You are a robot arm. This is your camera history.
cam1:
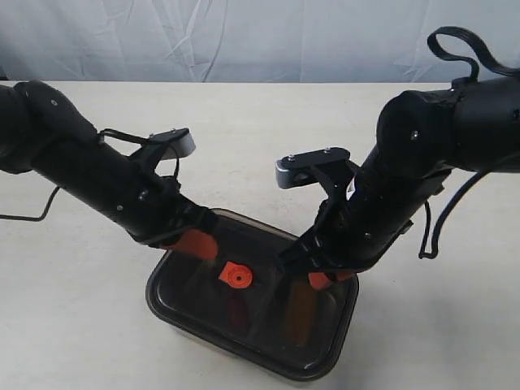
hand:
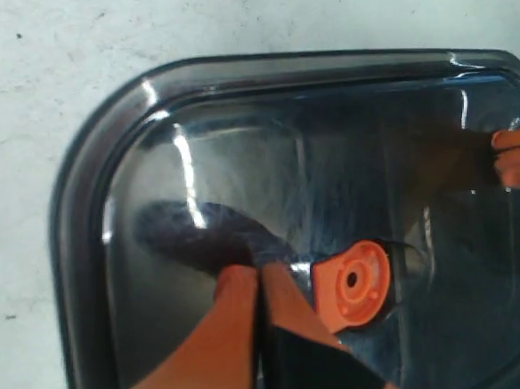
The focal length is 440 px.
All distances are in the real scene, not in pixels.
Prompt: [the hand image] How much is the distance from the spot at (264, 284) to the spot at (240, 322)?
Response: ~0.017 m

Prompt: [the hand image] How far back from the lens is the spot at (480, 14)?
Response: 0.258 m from the camera.

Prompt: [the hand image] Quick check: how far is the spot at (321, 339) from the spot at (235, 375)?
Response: Around 0.019 m, point to point.

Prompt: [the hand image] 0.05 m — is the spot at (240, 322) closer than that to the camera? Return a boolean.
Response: false

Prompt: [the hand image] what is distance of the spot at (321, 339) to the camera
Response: Maybe 0.080 m.

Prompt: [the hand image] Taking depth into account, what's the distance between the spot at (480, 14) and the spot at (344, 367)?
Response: 0.257 m or so.

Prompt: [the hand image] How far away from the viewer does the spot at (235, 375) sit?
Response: I'd say 0.069 m.

